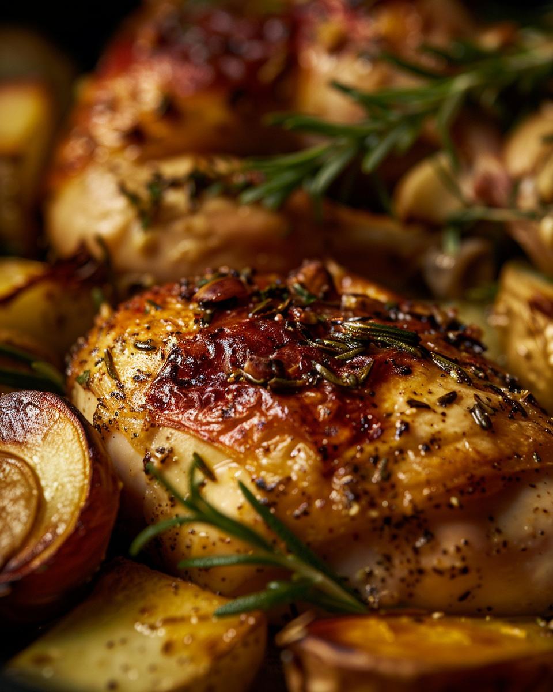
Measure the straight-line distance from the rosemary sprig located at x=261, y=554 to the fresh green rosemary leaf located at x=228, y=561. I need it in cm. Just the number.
1.0
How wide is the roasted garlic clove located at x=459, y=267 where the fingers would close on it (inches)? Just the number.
0.6
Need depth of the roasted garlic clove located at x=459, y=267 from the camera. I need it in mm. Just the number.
362
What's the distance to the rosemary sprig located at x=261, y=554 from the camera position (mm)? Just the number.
242
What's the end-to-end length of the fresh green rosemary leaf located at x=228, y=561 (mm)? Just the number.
23
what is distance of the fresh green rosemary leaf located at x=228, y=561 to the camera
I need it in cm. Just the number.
23.4
